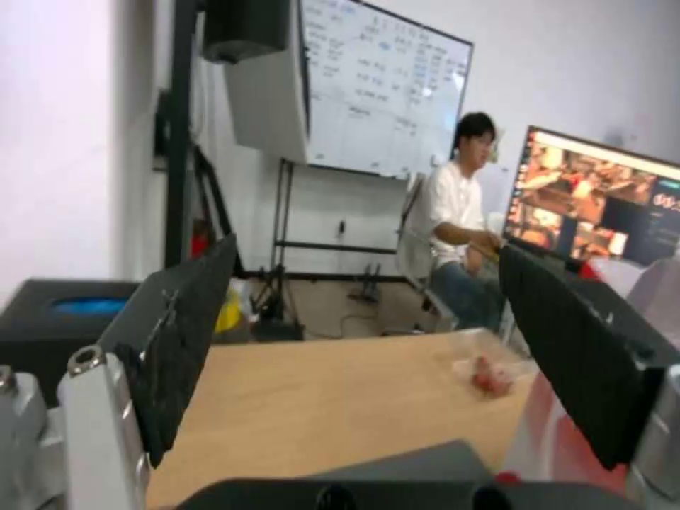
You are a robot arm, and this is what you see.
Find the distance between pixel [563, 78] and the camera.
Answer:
3.597 meters
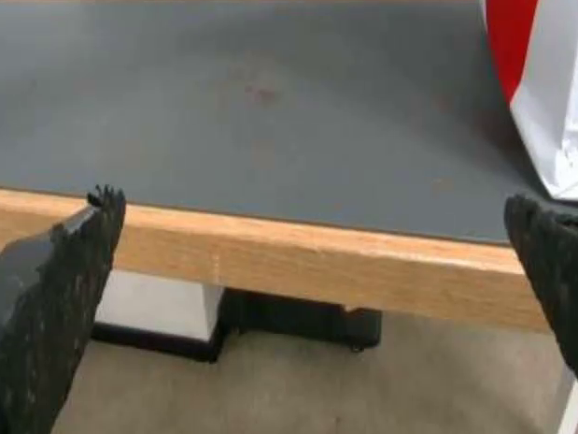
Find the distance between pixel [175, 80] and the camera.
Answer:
0.363 meters
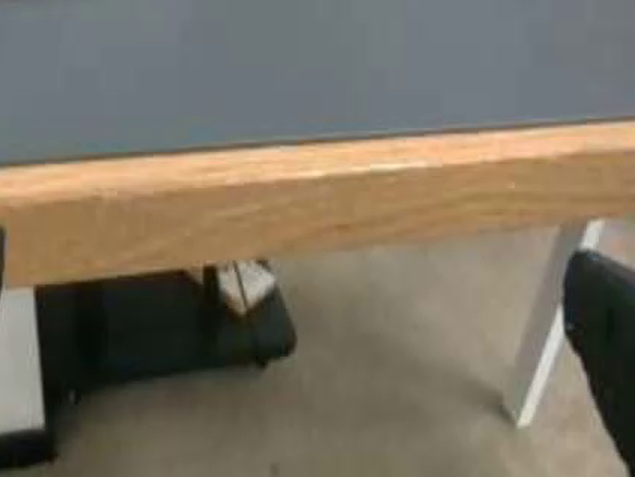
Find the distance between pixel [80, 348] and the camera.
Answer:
1.186 meters
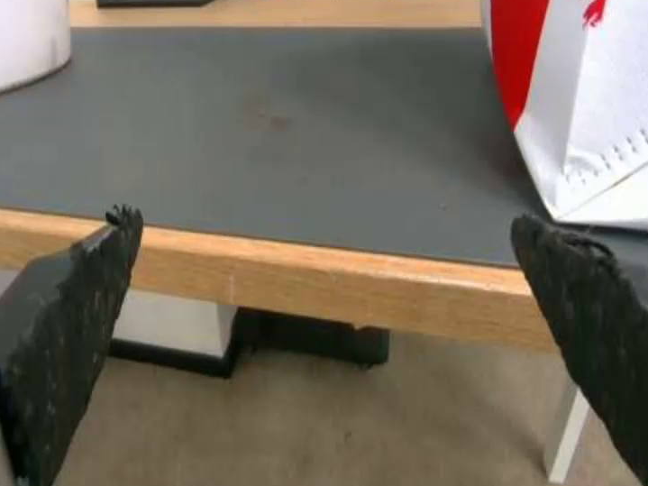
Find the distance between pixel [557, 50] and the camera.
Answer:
0.202 meters
